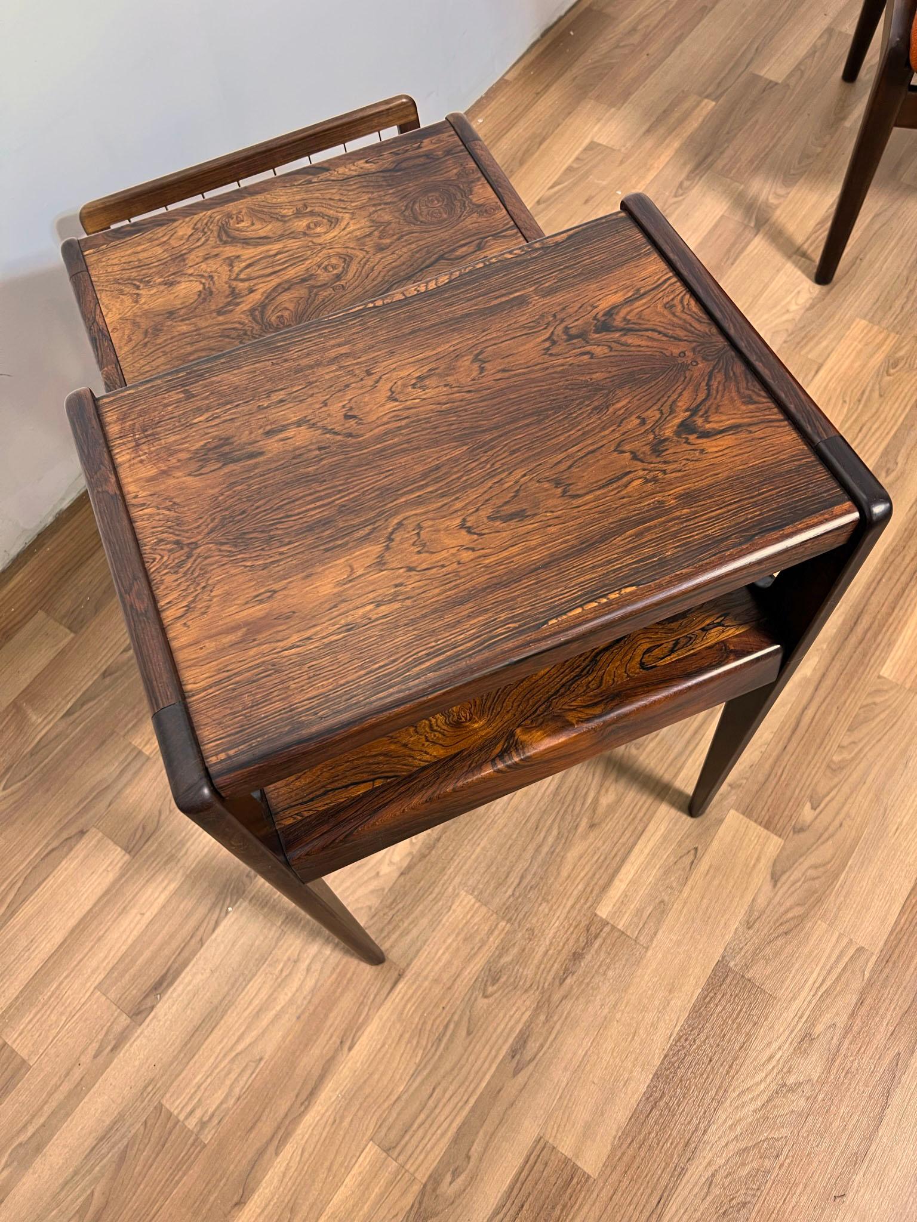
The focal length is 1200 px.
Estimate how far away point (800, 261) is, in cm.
176.3
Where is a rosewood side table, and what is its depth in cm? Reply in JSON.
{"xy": [465, 544], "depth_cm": 87.8}
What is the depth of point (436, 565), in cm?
87.1
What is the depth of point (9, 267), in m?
1.414
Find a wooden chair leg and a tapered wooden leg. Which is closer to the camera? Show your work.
Wooden chair leg: at (862, 164), depth ≈ 153.4 cm
Tapered wooden leg: at (795, 616), depth ≈ 100.2 cm
Depths: 100.2 < 153.4
Closer: tapered wooden leg
